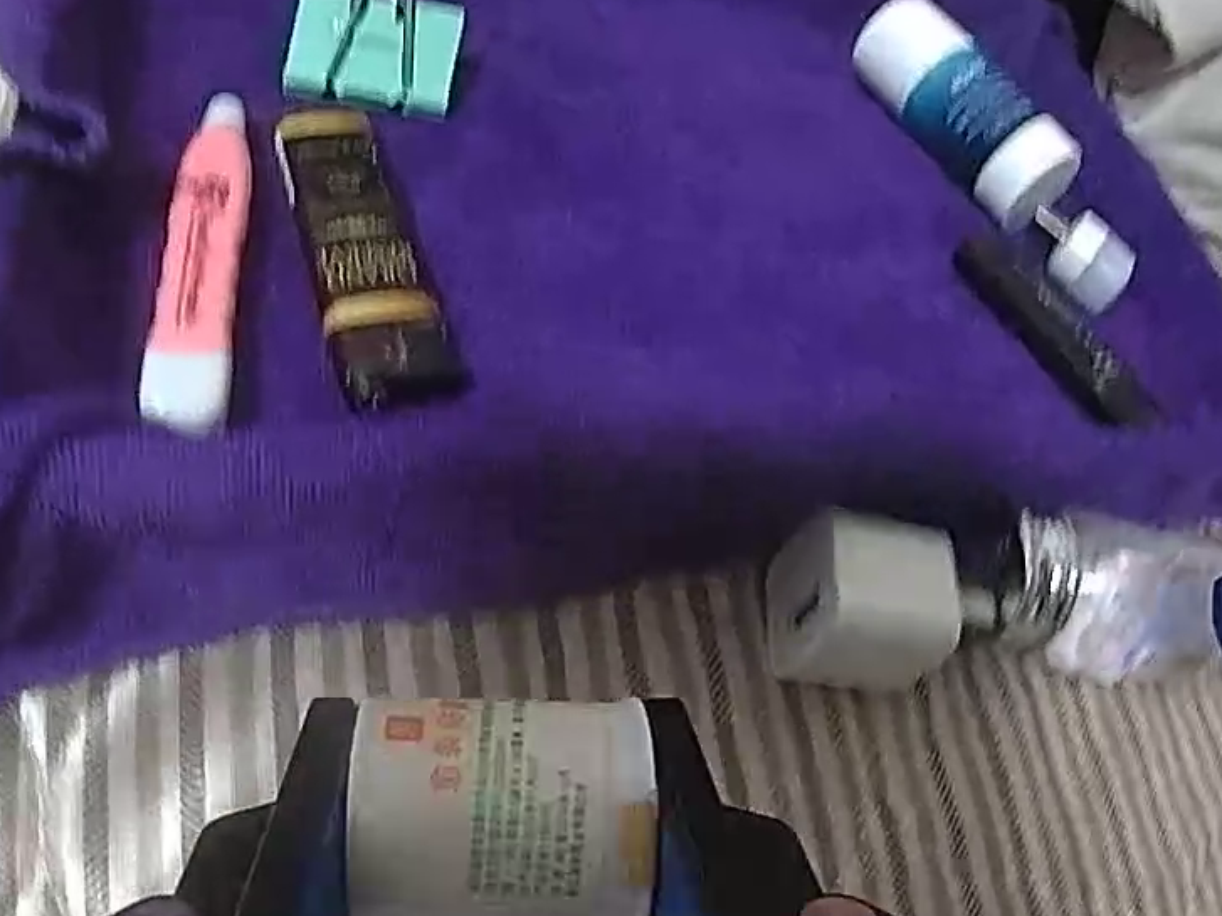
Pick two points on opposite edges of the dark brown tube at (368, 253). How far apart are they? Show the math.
Real size ≈ 2.2 cm
Edge pixels: (311, 270), (413, 240)
Size in the image = √((413 - 311)² + (270 - 240)²) = 106 px
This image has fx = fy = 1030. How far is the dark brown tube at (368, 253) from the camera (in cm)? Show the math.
Distance = focal length × real size / size in the image = 1030 × 2.2 / 106 = 21.4 cm
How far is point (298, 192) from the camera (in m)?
0.211
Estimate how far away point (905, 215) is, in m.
0.278
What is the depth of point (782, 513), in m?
0.183
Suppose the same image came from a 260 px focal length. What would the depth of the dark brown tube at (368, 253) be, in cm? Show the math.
Distance = focal length × real size / size in the image = 260 × 2.2 / 106 = 5.4 cm
